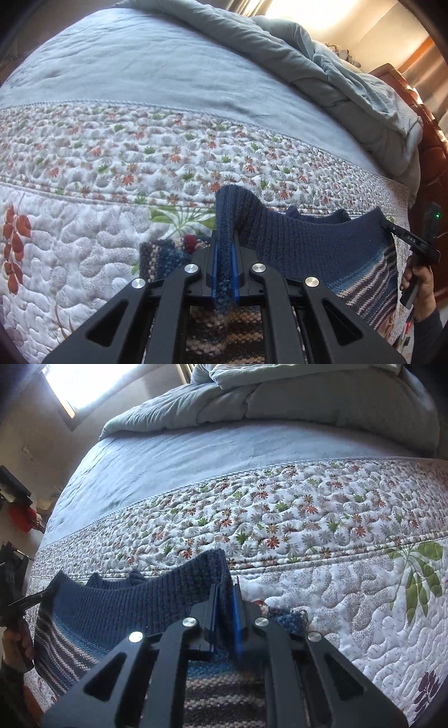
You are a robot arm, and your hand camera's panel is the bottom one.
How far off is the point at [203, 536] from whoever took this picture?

Around 20.3 cm

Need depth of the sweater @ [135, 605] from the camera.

Around 17.1 cm

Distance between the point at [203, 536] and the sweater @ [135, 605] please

Around 11.7 cm

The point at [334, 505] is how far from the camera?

Around 16.1 cm

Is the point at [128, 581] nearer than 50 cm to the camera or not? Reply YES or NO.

YES

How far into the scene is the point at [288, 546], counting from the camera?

Around 16.2 cm

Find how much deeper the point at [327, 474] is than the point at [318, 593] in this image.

Around 5.1 cm

